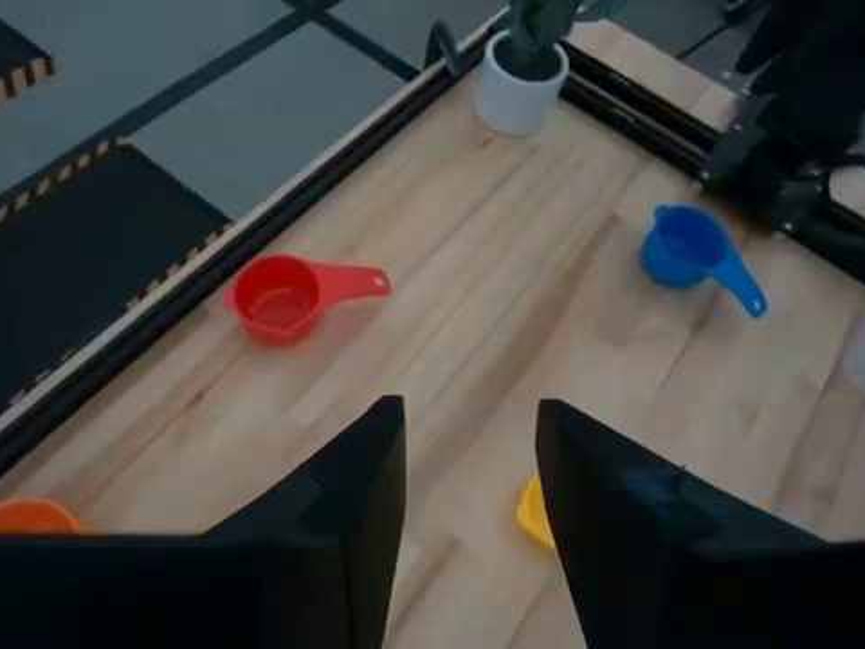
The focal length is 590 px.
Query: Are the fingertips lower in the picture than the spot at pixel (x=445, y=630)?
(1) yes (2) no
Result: (2)
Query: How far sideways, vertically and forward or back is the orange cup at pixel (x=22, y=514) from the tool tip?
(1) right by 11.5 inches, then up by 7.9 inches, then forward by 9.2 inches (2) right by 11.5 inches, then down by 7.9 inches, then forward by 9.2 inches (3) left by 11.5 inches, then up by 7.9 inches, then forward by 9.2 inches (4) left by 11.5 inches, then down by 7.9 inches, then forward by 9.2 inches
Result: (4)
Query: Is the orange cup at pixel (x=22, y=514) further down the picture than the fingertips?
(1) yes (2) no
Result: (1)
